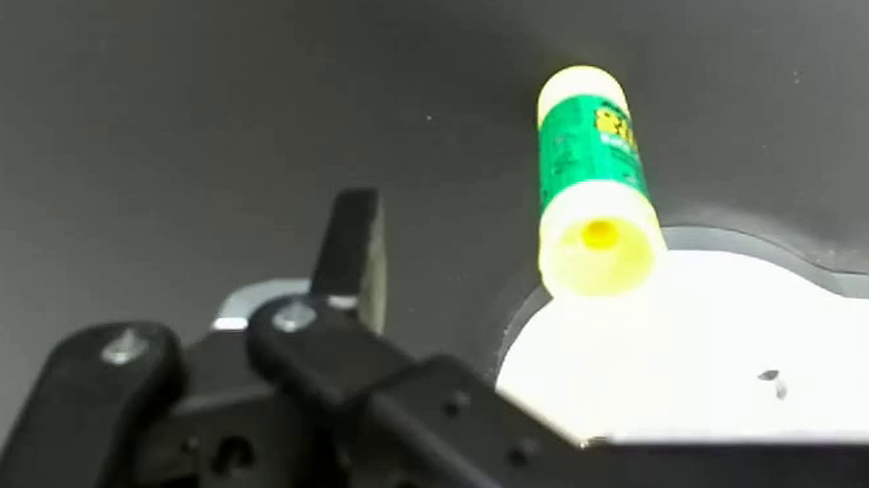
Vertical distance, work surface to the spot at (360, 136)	0 inches
